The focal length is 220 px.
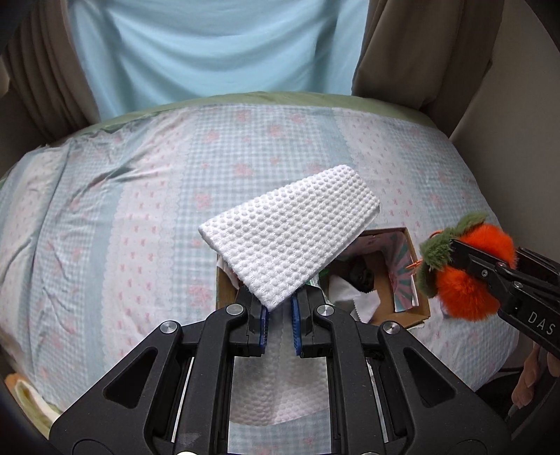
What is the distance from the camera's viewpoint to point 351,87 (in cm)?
75.9

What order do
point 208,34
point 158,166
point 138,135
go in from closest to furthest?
point 158,166 < point 138,135 < point 208,34

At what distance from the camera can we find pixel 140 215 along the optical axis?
415 millimetres

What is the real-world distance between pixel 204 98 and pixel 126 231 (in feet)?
1.677

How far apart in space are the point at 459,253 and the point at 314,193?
0.105 metres

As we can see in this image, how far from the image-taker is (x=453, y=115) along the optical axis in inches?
27.16

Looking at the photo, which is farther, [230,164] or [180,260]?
[230,164]

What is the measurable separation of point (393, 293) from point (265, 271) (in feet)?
1.211

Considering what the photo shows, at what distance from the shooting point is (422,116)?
0.729 meters

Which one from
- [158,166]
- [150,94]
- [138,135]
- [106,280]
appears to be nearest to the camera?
[106,280]

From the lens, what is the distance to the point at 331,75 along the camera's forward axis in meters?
0.826

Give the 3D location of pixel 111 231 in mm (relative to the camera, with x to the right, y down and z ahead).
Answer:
(-393, 40, 388)

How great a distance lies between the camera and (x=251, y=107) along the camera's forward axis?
0.605 metres

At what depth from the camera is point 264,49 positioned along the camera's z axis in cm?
70.1

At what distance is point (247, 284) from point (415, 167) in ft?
2.107

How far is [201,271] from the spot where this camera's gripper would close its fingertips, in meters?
0.289

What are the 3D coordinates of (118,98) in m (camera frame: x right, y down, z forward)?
(-0.805, -0.572, 0.728)

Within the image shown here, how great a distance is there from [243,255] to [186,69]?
3.200 ft

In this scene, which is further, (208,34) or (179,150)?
(208,34)

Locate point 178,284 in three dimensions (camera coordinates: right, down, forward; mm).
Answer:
(-188, 130, 353)

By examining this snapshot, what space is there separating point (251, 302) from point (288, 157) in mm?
471

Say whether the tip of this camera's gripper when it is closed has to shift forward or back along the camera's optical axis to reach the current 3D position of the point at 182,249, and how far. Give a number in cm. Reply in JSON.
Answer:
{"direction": "forward", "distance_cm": 25.7}

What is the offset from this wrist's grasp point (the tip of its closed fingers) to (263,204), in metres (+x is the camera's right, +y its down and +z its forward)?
(-0.008, -0.040, -0.021)

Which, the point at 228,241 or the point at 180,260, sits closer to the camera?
the point at 228,241

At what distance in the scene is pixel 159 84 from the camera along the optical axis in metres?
0.738

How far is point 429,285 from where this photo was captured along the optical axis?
0.117 m

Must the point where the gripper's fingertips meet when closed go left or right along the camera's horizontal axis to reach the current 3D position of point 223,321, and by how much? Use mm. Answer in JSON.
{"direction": "left", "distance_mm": 20}
